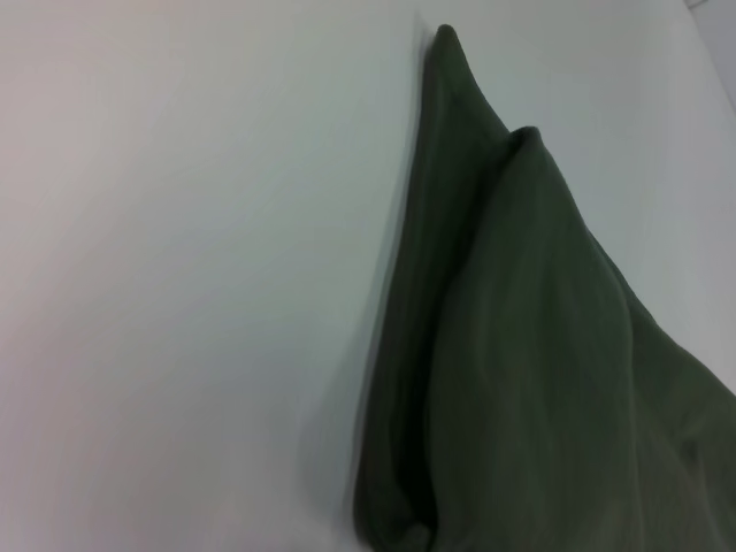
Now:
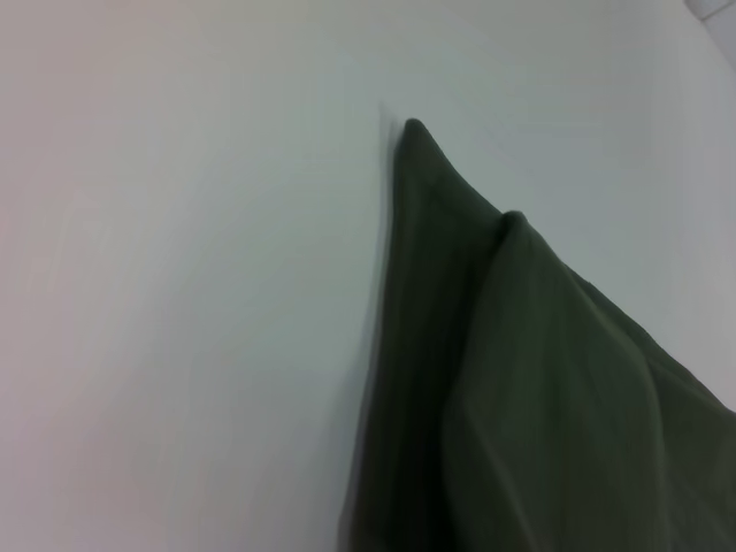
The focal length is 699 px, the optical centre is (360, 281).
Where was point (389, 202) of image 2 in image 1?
[417, 101]
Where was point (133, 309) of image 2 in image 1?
[204, 137]
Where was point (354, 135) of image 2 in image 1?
[392, 31]
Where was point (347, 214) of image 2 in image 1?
[382, 102]
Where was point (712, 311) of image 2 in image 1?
[672, 270]
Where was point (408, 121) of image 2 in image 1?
[441, 27]
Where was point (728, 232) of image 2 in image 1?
[692, 206]
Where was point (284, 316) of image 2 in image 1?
[326, 179]
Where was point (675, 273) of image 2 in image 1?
[645, 229]
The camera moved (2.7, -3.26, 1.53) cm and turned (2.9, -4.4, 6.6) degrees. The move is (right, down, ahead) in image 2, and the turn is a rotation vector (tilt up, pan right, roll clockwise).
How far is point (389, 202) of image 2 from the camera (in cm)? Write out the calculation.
In image 1: (417, 101)
Lens distortion: small
Corrected for the turn = (417, 101) rotated by (-2.9, 4.4, -6.6) degrees = (451, 129)
Disparity in y = 129 − 202 = -73 px
Pixels from centre = 129 − 281 = -152 px
Depth = (focal length × move down − pixels from centre × move ahead) ÷ disparity = (699 × (-3.26) − (-152) × 1.53) ÷ (-73) = (-2278.74 − (-232.56)) ÷ (-73) = -2046.18 ÷ (-73) = 28.0 cm
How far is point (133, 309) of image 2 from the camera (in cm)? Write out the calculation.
In image 1: (204, 137)
Lens distortion: small
Corrected for the turn = (204, 137) rotated by (-2.9, 4.4, -6.6) degrees = (247, 191)
Disparity in y = 191 − 309 = -118 px
Pixels from centre = 191 − 281 = -90 px
Depth = (focal length × move down − pixels from centre × move ahead) ÷ disparity = (699 × (-3.26) − (-90) × 1.53) ÷ (-118) = (-2278.74 − (-137.7)) ÷ (-118) = -2141.04 ÷ (-118) = 18.1 cm
